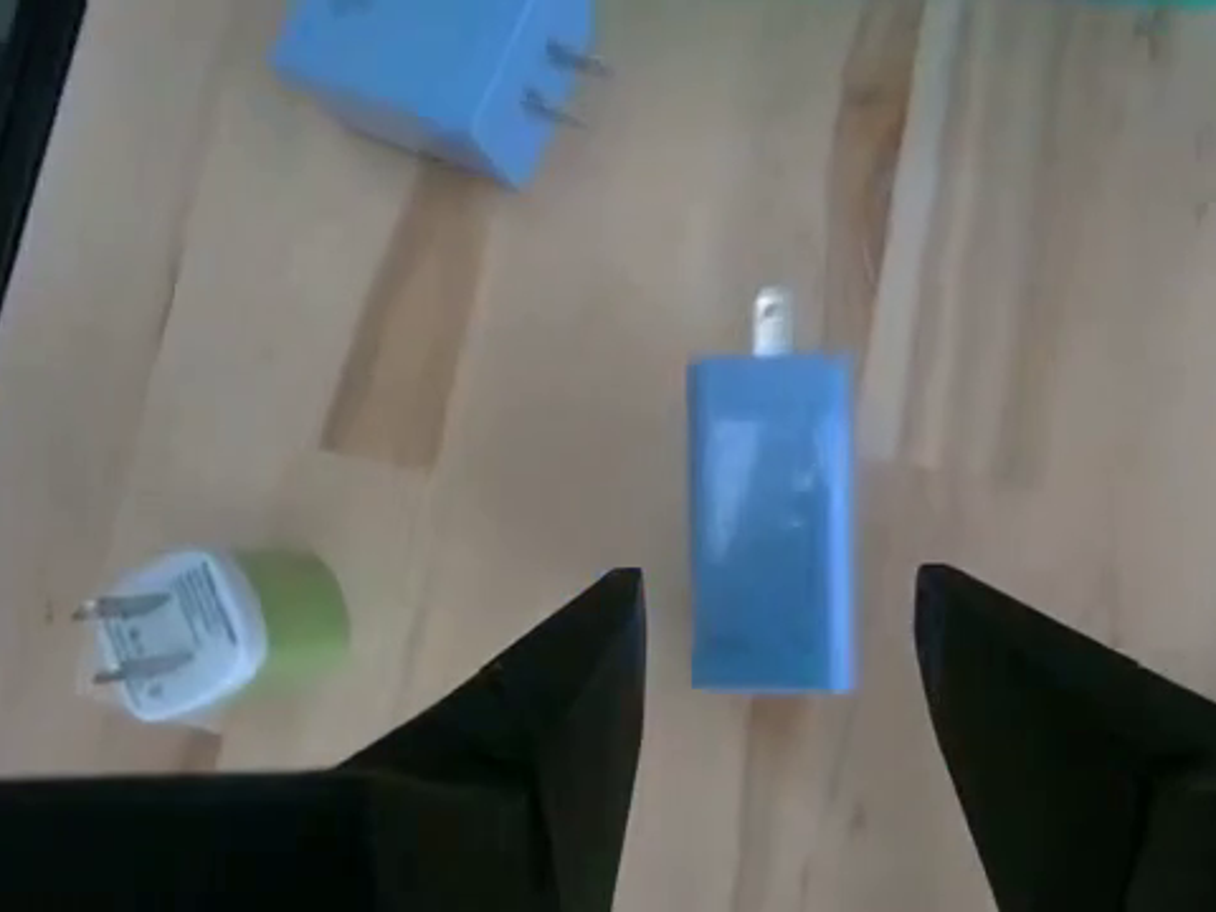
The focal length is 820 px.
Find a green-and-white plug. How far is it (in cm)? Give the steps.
Pixel: (211, 629)
Edge pixels: (179, 553), (242, 694)
Size in the image = sqrt((242 - 179)**2 + (694 - 553)**2) = 154 px
Actual size ~ 3.1 cm
Distance from the camera = focal length * actual size / size in the image = 820 * 3.1 / 154 = 16.5 cm
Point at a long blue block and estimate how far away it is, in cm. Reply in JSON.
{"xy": [773, 518], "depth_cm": 13.3}
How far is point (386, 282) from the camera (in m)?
0.20
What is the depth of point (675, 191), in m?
0.19
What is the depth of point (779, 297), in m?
0.18
